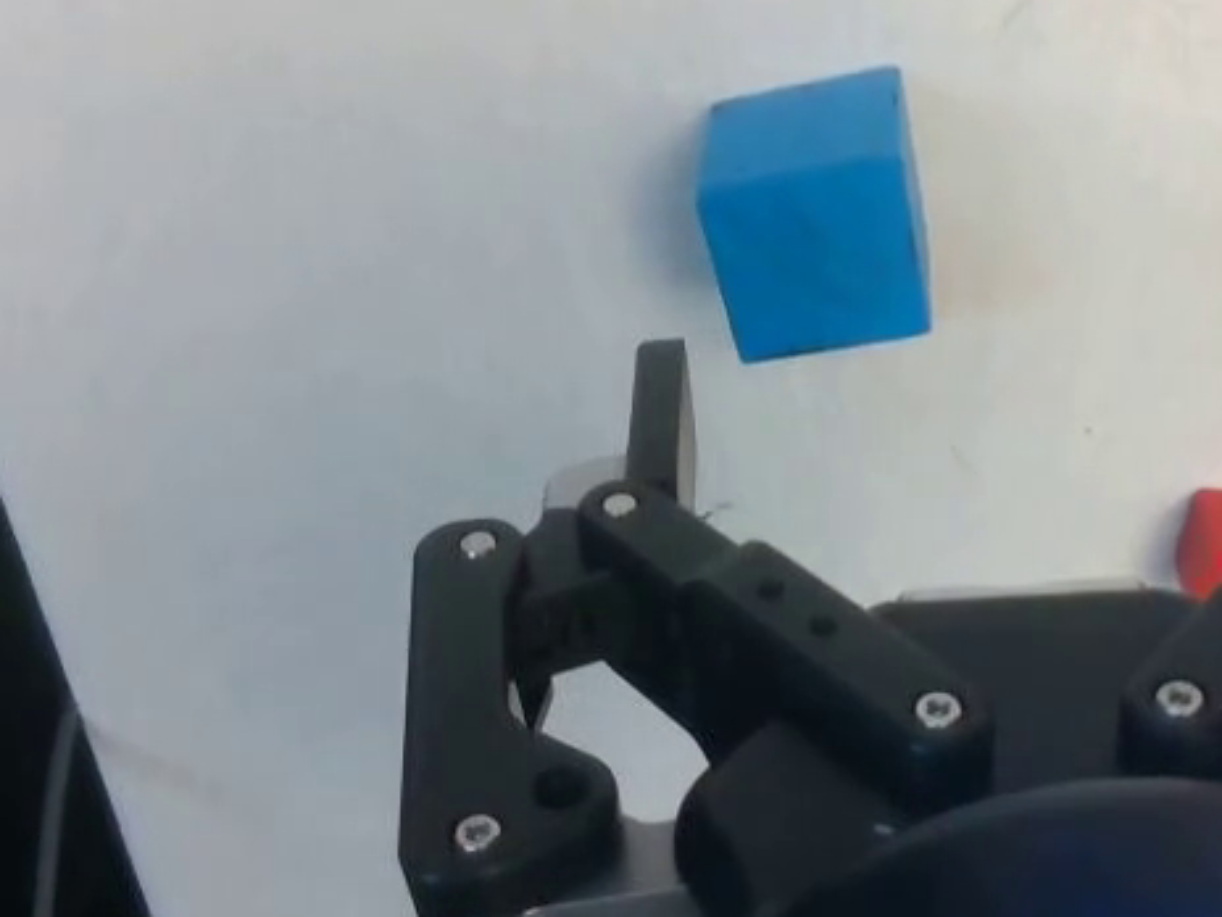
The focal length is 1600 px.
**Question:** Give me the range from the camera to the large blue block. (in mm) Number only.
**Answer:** 374

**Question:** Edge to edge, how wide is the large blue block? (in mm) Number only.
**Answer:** 51

